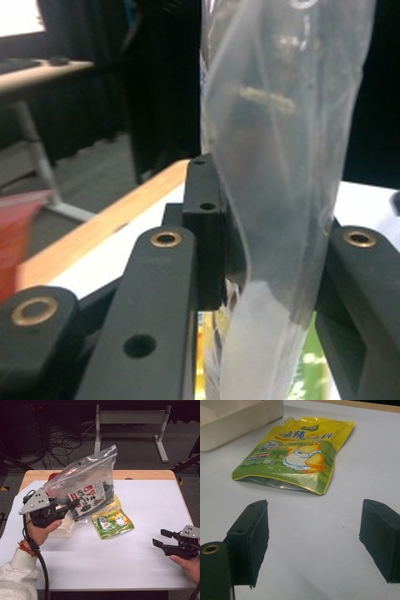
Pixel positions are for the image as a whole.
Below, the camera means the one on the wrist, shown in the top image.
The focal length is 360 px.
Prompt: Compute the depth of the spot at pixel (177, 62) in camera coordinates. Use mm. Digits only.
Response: 1341

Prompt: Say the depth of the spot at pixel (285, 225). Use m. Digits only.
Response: 0.076

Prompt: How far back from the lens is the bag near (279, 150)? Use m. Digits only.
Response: 0.072

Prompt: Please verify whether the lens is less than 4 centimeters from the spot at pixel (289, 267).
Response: no

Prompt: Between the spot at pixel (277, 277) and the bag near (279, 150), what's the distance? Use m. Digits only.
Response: 0.028

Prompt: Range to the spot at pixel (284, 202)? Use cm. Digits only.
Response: 7.4

